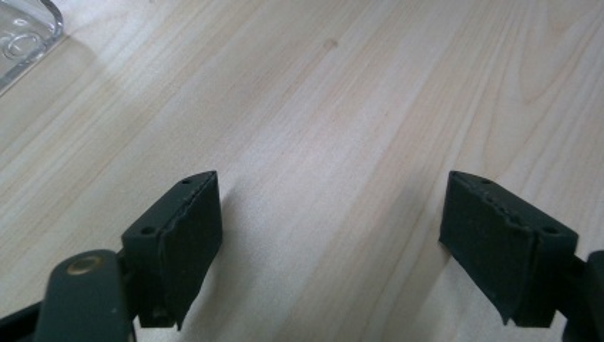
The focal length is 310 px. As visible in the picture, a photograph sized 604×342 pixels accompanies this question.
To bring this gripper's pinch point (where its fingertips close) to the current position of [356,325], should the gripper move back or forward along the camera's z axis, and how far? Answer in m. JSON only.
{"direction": "back", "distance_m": 0.019}

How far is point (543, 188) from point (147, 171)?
0.473 ft

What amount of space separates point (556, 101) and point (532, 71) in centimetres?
1.6

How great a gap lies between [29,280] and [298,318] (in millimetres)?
87

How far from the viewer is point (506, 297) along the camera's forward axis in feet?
0.22

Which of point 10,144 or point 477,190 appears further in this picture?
point 10,144

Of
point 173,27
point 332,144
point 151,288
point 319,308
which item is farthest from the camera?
point 173,27

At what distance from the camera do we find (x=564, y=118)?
122mm

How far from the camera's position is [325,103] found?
12.4 centimetres

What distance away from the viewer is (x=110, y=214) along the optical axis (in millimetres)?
107

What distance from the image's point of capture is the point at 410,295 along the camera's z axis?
9.8 cm

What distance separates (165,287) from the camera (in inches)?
2.38

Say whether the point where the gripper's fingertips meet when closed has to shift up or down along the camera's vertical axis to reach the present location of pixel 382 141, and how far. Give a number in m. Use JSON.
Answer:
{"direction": "up", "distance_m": 0.019}

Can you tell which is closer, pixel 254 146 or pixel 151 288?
pixel 151 288

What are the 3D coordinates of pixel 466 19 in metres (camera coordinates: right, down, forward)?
(0.075, -0.070, 0.141)

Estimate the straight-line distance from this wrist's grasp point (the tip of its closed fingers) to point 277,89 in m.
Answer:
0.05

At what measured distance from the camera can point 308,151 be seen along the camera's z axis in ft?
0.38

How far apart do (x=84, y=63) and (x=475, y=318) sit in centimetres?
17.6

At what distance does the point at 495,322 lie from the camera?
9.5 centimetres

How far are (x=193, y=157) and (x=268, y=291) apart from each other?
0.181 ft

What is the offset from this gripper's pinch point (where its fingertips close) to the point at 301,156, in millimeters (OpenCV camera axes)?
(-10, -13, 2)

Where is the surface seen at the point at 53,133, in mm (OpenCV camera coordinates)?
(-96, -15, 118)

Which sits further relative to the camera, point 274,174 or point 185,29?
point 185,29

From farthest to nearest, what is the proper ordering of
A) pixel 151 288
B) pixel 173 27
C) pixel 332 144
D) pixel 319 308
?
pixel 173 27, pixel 332 144, pixel 319 308, pixel 151 288

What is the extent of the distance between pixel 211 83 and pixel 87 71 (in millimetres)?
53

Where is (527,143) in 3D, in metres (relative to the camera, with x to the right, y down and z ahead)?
(0.087, -0.011, 0.118)

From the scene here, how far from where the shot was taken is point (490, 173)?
113 millimetres
